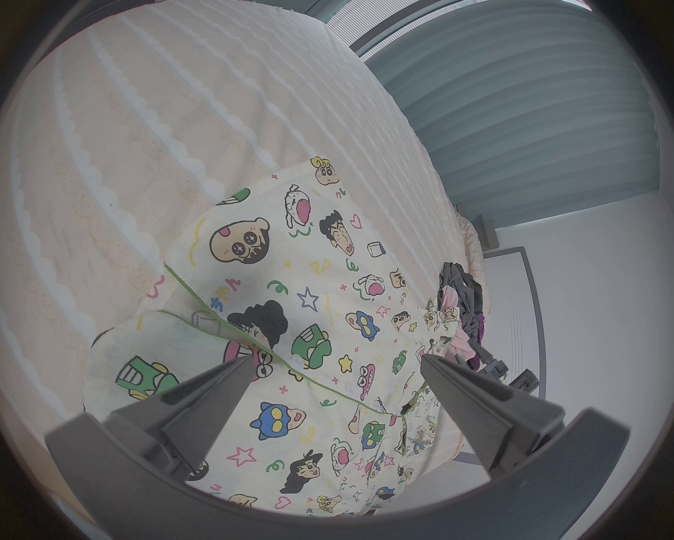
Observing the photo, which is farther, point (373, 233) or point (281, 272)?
point (373, 233)

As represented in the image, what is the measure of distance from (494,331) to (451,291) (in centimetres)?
86.1

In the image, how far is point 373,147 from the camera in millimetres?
385

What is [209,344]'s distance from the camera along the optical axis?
0.115 metres

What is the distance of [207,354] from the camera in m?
0.113

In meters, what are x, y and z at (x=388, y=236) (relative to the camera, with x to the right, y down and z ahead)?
(0.100, -0.064, 0.343)

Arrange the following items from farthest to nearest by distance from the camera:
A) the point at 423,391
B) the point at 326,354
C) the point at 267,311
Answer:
the point at 423,391
the point at 326,354
the point at 267,311

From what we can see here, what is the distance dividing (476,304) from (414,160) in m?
0.628

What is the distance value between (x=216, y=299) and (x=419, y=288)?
1.324 ft

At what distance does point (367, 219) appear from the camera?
305 mm

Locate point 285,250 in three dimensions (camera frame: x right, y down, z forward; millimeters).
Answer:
(-50, -19, 177)

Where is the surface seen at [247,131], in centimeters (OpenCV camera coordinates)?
(-10.4, -16.2, 17.0)

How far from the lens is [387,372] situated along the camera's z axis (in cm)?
25.9

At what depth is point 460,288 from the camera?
54.5cm

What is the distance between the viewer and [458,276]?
0.579m

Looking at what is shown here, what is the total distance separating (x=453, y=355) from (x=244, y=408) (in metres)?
0.562

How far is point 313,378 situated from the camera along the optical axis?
17.4cm

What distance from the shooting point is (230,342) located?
0.127 metres

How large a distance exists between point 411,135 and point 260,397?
1084mm

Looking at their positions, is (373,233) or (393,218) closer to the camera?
(373,233)

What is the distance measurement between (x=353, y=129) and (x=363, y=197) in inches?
7.20

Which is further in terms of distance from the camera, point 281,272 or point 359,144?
point 359,144

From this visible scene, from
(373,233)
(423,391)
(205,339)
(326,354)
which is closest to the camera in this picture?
(205,339)
